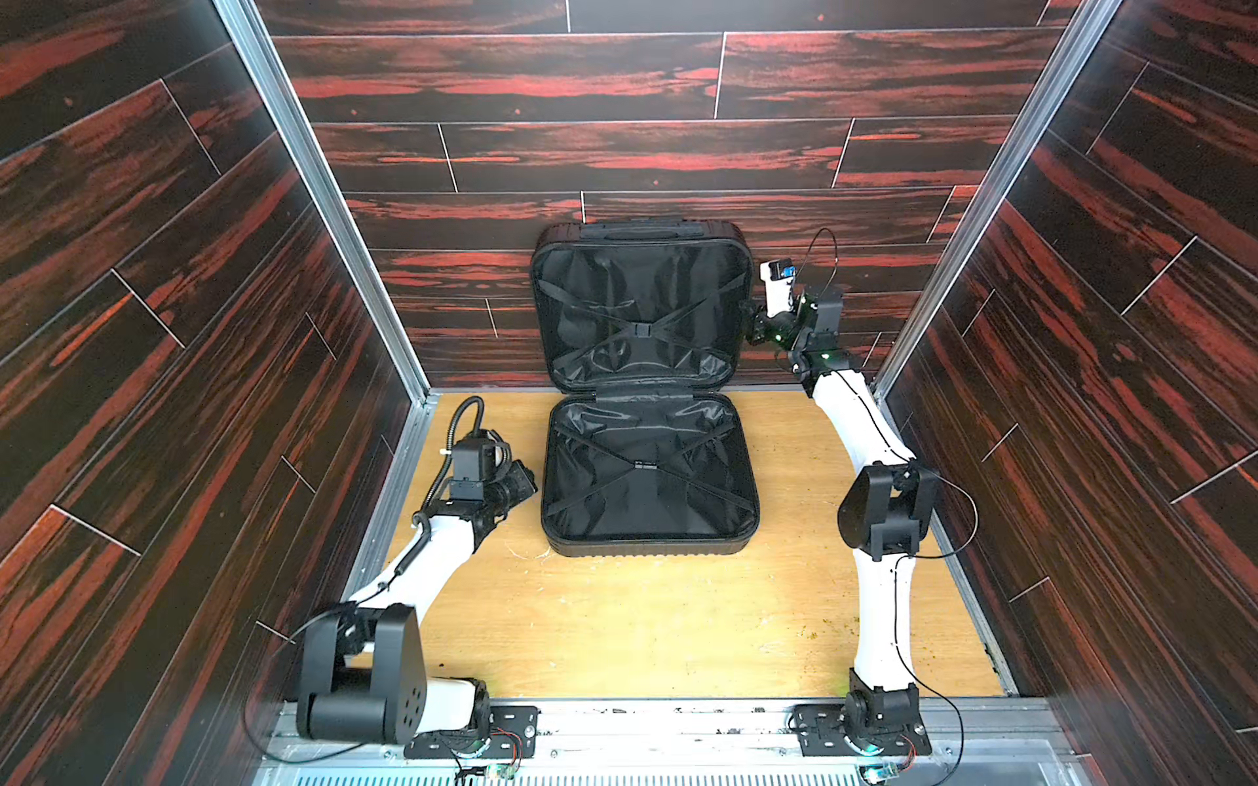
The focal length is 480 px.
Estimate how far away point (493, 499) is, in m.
0.731
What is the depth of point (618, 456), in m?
0.985
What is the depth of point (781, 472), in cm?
107.6
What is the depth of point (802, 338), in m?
0.766
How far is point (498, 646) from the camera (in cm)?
84.3
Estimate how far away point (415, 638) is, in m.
0.451
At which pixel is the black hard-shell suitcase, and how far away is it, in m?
(642, 323), 0.978 m
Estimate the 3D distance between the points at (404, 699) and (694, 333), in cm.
89.3
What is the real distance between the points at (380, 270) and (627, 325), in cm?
53.2
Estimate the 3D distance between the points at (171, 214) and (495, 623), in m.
0.743
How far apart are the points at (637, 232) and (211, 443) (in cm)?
71.2
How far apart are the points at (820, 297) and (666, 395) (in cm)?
42.3
